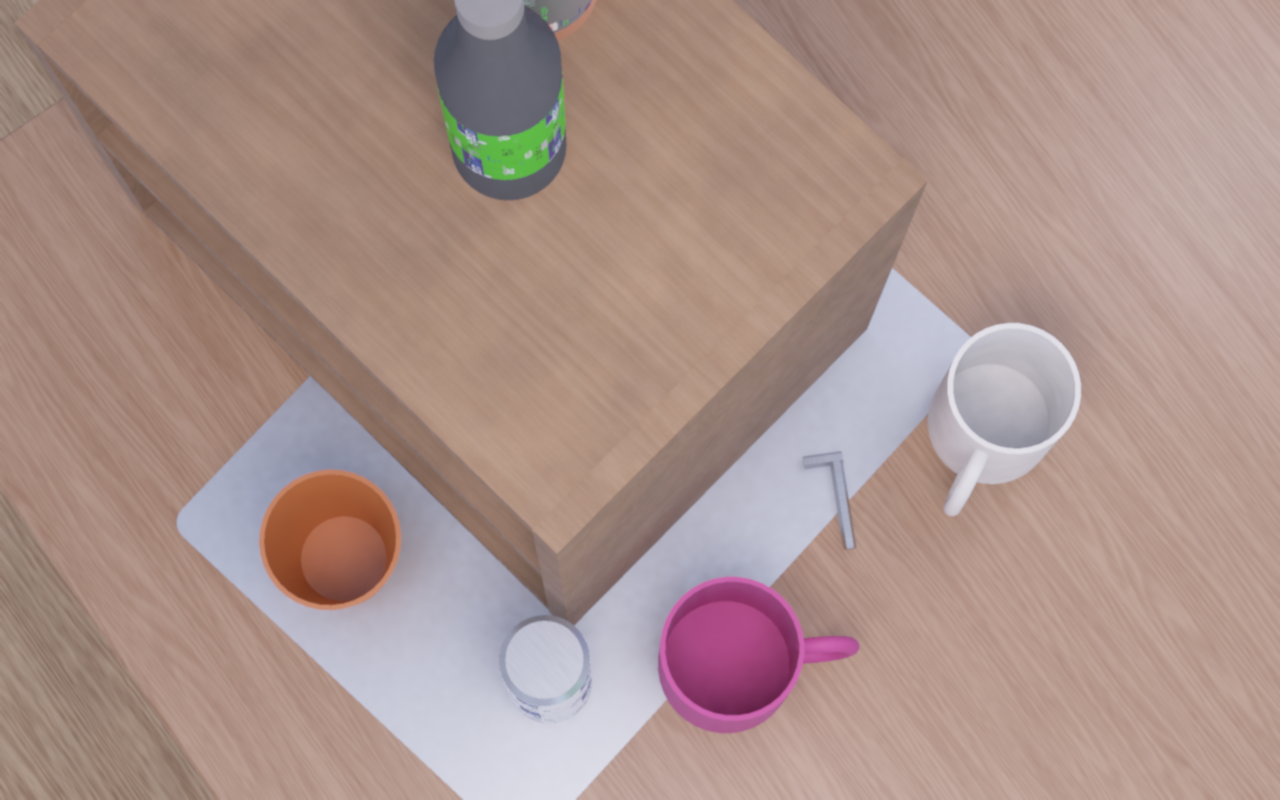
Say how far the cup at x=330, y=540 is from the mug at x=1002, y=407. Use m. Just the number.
0.44
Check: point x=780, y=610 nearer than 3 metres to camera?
yes
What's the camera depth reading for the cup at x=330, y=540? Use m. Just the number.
1.74
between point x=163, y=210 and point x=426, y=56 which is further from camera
point x=163, y=210
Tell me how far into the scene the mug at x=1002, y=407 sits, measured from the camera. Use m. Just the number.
1.76
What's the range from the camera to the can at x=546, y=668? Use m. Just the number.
1.60
